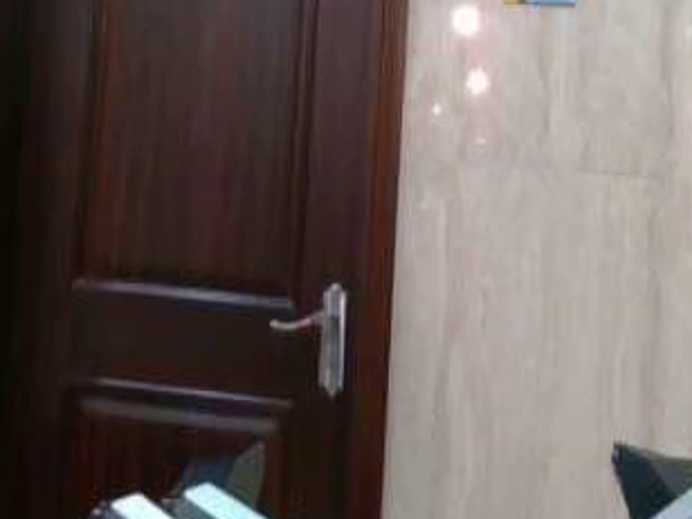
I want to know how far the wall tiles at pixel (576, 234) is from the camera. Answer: 3.7 feet
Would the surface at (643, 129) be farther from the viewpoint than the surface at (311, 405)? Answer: no
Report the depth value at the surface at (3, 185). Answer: 4.5 feet
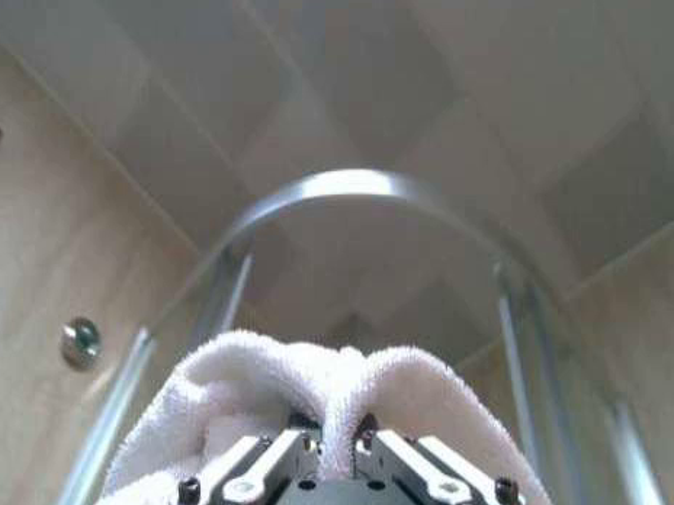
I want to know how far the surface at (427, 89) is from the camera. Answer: 4.0 feet
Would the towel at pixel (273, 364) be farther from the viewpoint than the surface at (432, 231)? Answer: no
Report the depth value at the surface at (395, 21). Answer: 3.8 feet
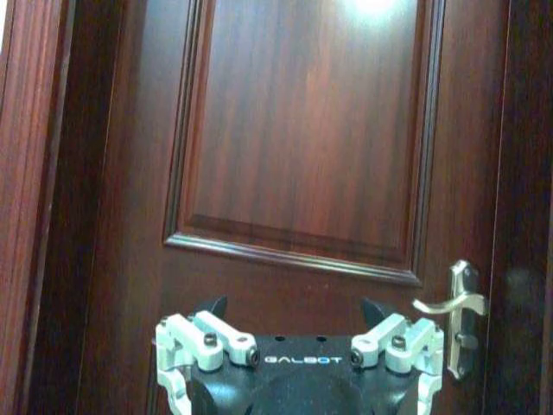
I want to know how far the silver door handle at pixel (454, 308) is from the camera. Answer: 1.3 feet
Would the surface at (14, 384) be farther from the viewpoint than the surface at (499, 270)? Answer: no
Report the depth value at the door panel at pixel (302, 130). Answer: 1.5 feet
